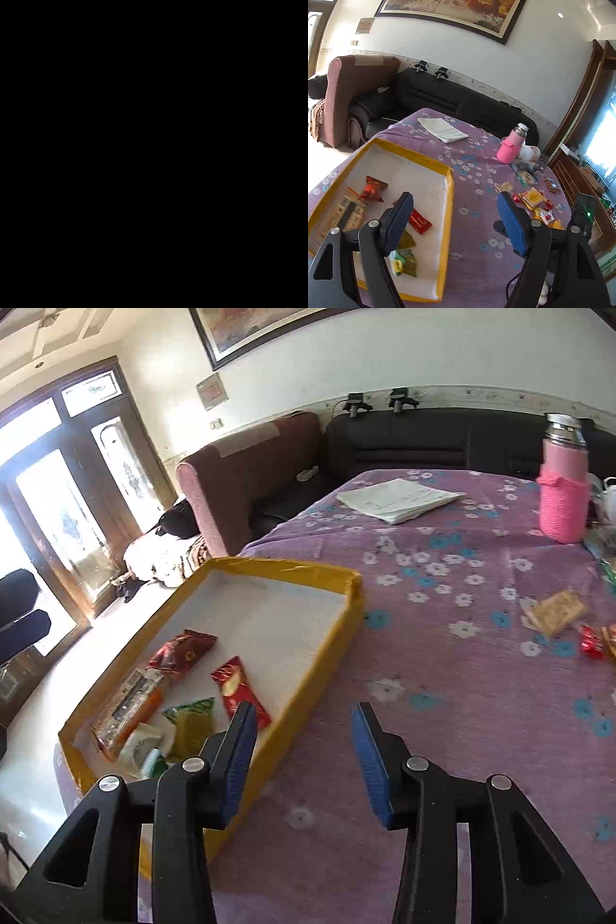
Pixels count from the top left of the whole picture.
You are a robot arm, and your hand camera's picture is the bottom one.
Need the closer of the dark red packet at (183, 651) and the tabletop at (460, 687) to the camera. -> The tabletop is nearer the lens.
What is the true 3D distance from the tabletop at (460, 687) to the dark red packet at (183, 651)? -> Just about 26.0 centimeters.
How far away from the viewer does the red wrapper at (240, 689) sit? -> 24.6 centimeters.
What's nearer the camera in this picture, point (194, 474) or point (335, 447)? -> The closer one is point (194, 474).
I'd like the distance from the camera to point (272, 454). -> Around 139.2 centimeters.
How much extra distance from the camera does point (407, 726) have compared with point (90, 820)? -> Around 15.2 centimeters, I think.
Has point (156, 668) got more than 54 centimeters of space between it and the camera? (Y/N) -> N.
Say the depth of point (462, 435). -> Looks like 103.6 centimeters.
